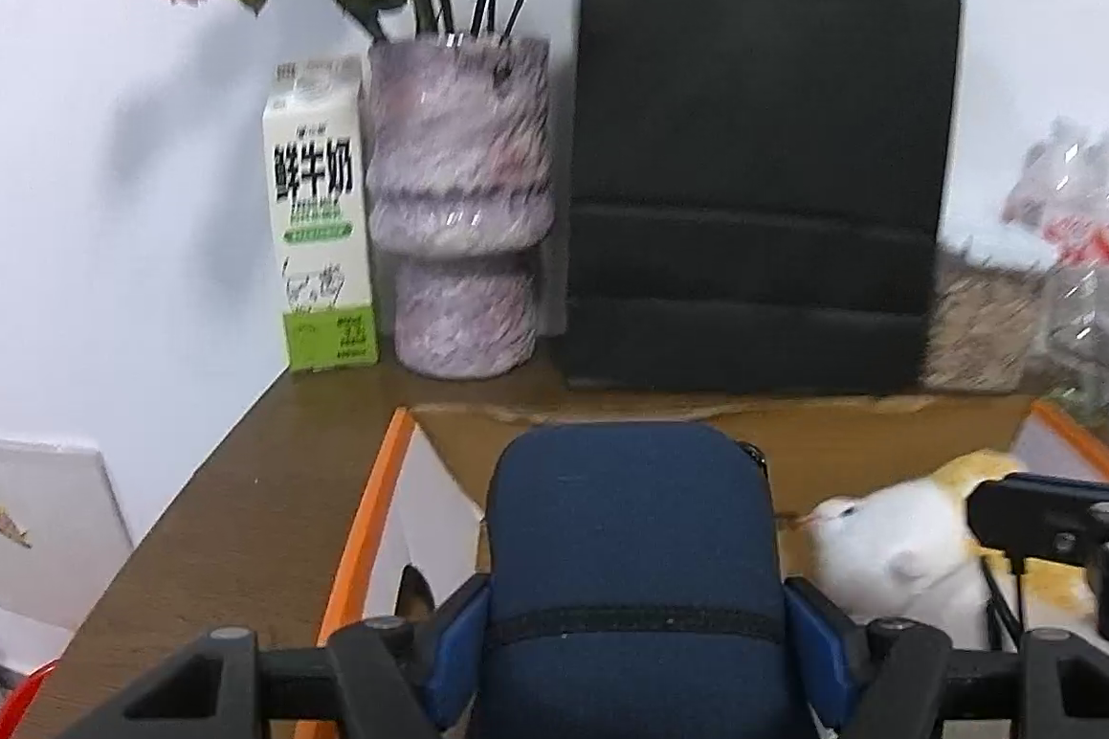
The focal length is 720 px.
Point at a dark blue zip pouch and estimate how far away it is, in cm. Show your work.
Location: (632, 569)
Edge pixels: (486, 606), (785, 603)
Span in the image = sqrt((785 - 486)^2 + (606 - 603)^2) = 299 px
True span ≈ 5.7 cm
Distance = focal length * true span / span in the image = 720 * 5.7 / 299 = 13.7 cm
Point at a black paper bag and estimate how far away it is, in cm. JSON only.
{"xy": [761, 157], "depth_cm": 44.1}
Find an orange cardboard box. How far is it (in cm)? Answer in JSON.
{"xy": [368, 521], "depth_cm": 23.4}
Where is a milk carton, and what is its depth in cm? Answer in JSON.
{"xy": [321, 214], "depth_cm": 46.2}
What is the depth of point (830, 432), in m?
0.34
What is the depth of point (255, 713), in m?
0.07
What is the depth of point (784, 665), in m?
0.12
